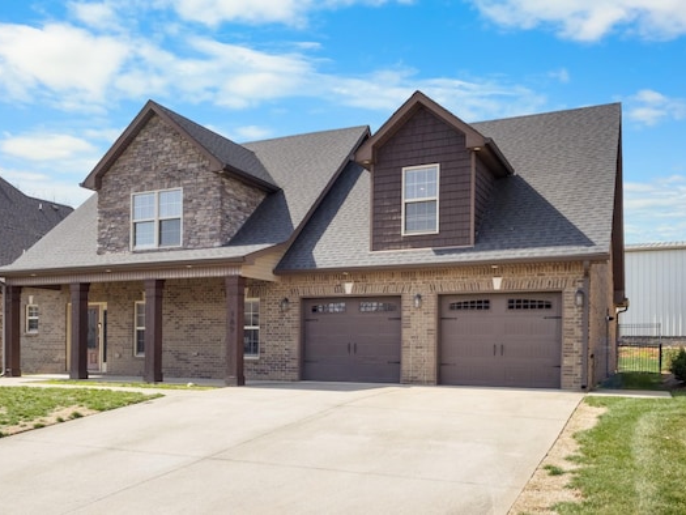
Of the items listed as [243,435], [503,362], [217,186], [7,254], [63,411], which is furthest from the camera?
[7,254]

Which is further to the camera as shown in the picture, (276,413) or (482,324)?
(482,324)

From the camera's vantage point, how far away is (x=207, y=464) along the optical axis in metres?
8.66

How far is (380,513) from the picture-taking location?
6.63 meters

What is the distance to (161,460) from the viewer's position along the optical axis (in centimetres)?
893

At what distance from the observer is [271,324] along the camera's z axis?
60.0 ft

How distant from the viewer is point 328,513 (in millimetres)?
6660

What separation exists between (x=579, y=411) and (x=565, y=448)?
3.15 metres

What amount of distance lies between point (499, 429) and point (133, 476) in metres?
5.20

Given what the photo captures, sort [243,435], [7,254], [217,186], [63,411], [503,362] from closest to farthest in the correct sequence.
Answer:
[243,435], [63,411], [503,362], [217,186], [7,254]

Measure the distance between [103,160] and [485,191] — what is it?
10655mm

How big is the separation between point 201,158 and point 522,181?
8373 mm

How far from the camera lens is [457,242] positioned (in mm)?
16425

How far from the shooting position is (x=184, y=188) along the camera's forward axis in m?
19.2

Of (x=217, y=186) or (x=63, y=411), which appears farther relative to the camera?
(x=217, y=186)

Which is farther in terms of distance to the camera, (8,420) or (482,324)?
(482,324)

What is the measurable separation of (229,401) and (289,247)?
5.81 metres

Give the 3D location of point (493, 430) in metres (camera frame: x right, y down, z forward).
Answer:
(2.16, 2.50, 10.28)

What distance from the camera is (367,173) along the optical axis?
20.7 metres

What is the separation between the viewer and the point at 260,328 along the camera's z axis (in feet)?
60.6

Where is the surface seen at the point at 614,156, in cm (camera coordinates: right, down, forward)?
(653, -243, 1726)

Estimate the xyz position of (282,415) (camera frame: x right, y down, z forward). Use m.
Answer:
(-1.01, 2.65, 11.86)

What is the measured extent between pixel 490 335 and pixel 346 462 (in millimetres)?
8071
